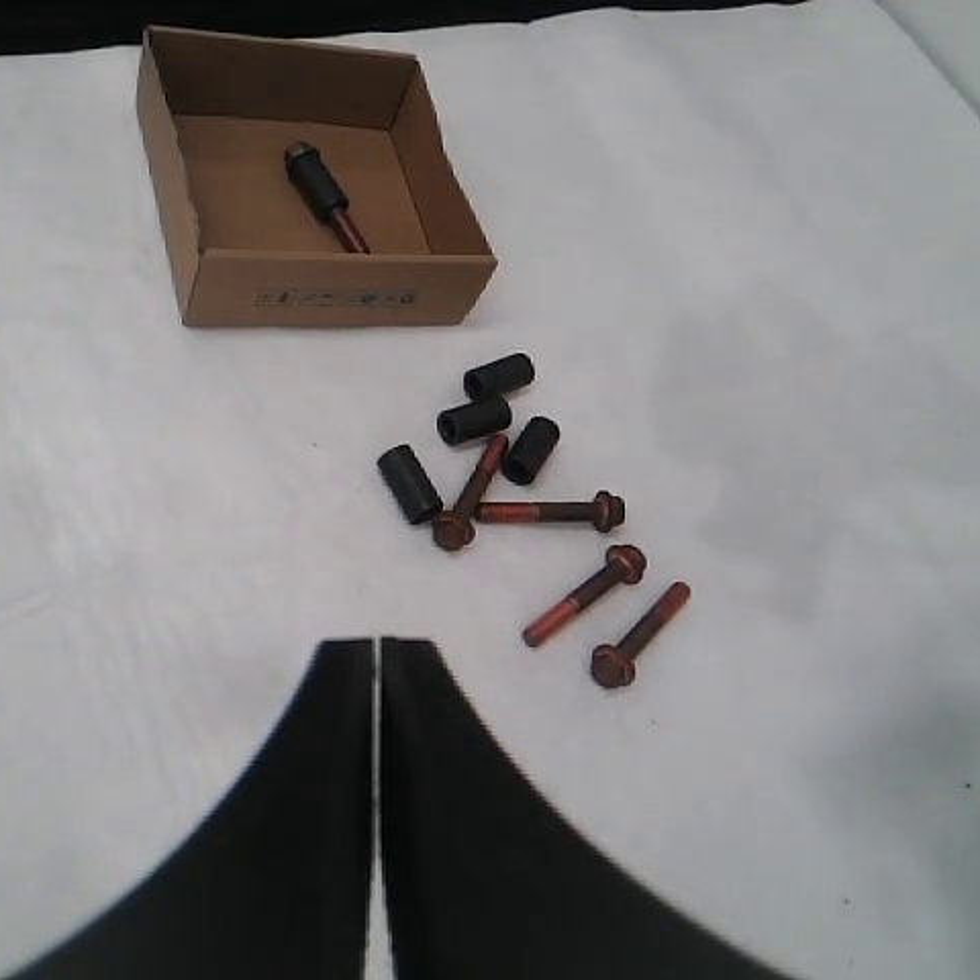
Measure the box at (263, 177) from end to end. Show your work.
Actual size ≈ 15.3 cm
Endpoints: (152, 177), (454, 177)
Size in the image = 454 - 152 = 302 px
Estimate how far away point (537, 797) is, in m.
0.083
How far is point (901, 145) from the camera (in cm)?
73.9
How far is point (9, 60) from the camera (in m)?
0.521
